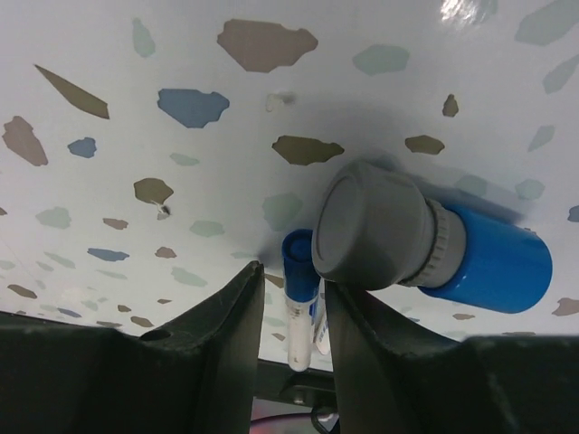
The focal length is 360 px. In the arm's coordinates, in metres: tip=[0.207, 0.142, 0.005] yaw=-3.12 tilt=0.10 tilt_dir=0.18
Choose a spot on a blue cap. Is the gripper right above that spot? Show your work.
Blue cap: pixel (302, 279)
Going straight down, the gripper lands at: (293, 265)
Error right in the picture ≈ 0.004 m
Error up in the picture ≈ 0.010 m (measured parallel to the ground, though from here the point appears below the landing spot)
Picture right, in the arm's axes = (cos(yaw), sin(yaw)) = (cos(-3.12), sin(-3.12)) = (-1.000, -0.022)
Picture up, in the arm's axes = (-sin(yaw), cos(yaw)) = (0.022, -1.000)
Move = error right × picture right + error up × picture up = 0.004 × (-1.000, -0.022) + 0.010 × (0.022, -1.000) = (-0.004, -0.010) m
Goal = tip + move = (0.207, 0.142) + (-0.004, -0.010) = (0.203, 0.132) m
Distance to move = √((-0.004)² + (-0.010)²) = 0.011 m
Lined up (within 0.02 m)? 0.011 < 0.02, so yes
